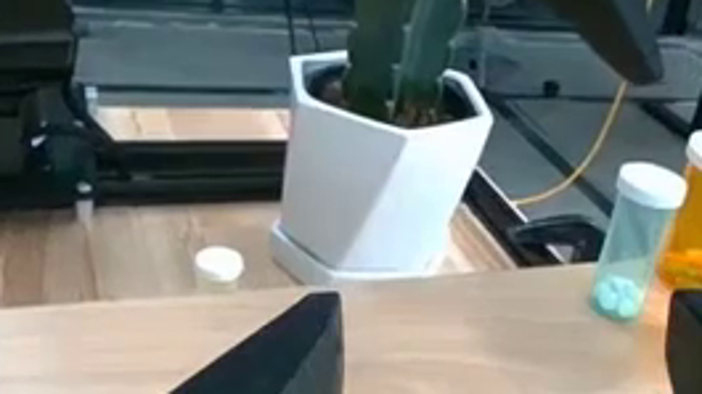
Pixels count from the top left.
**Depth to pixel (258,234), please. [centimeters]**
66.0 centimeters.

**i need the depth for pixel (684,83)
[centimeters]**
374.7 centimeters.

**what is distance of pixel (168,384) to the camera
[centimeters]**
28.4 centimeters.

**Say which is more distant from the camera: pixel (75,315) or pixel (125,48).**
Pixel (125,48).

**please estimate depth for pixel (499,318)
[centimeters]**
33.7 centimeters.

